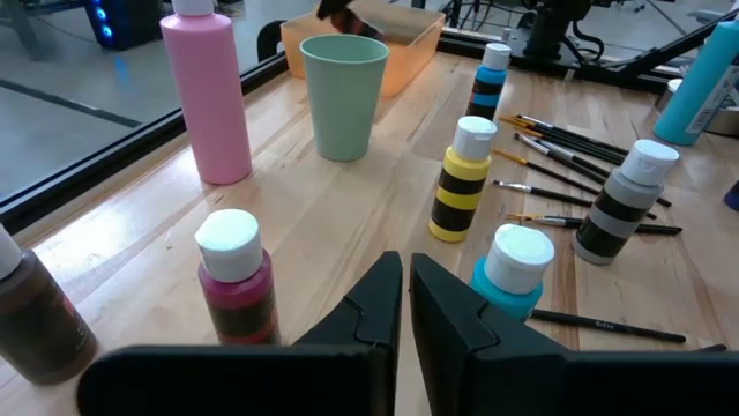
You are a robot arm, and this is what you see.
the yellow-and-black banded bottle at pixel (465, 166) side-to-side offset from the jaws	0.057 metres to the right
the brown bottle at pixel (47, 340) L/R of the fingertips	left
the yellow-and-black banded bottle at pixel (465, 166) offset from fingertips along pointing direction	0.168 metres
left or right from the gripper to the light green cup at pixel (342, 99)	left
